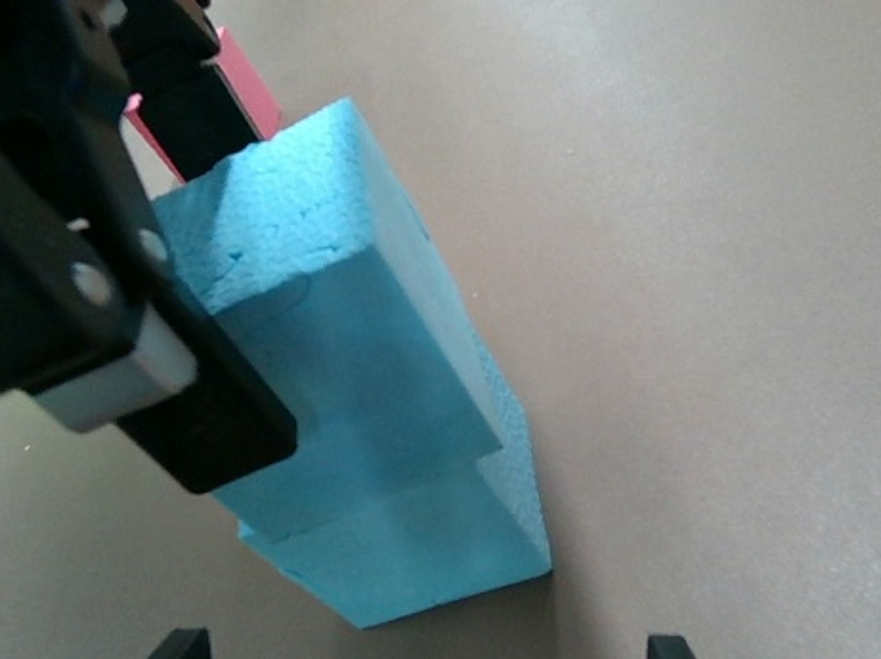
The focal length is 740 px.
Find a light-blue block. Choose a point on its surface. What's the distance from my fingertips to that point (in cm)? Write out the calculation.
Where the fingertips would meet: pixel (435, 650), depth ≈ 16.4 cm
Light-blue block: pixel (299, 239), depth ≈ 12.7 cm
Ahead = object depth - fingertip depth = 12.7 - 16.4 = -3.7 cm
Right of the fingertips ≈ -2.1 cm
Down from the fingertips ≈ -8.4 cm
Distance = sqrt(ahead^2 + right^2 + down^2) = sqrt((-3.7)^2 + (-2.1)^2 + (-8.4)^2) = 9.4 cm
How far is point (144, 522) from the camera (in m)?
0.28
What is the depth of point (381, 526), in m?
0.18
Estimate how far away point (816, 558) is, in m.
0.18
